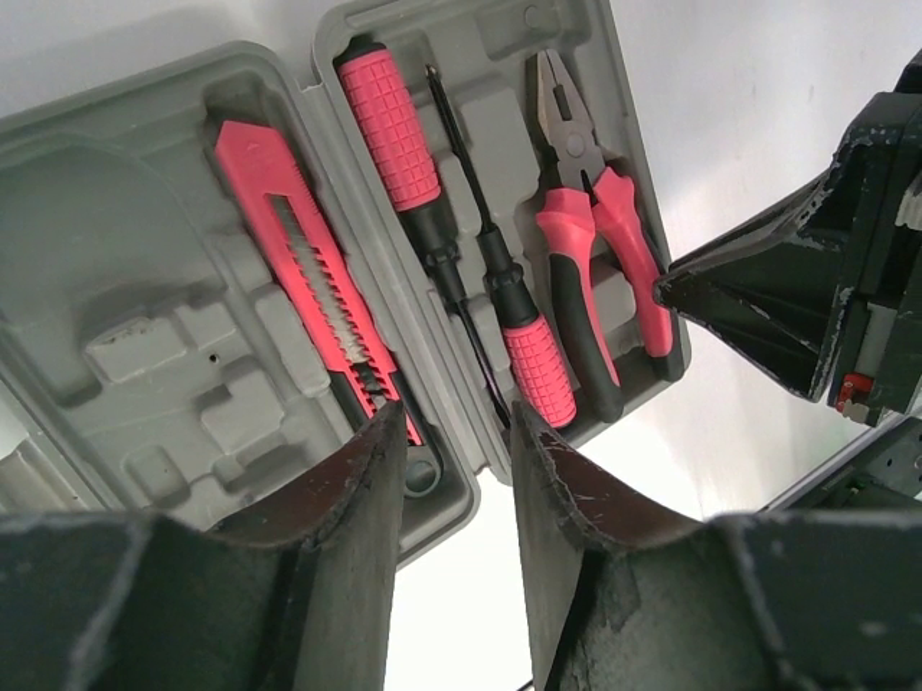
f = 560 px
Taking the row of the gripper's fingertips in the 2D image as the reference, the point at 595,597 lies below it.
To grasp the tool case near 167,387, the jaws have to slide left.
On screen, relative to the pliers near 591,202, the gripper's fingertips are lower.
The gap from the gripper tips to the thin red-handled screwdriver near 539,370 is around 10.2 cm.
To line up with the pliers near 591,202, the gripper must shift right.
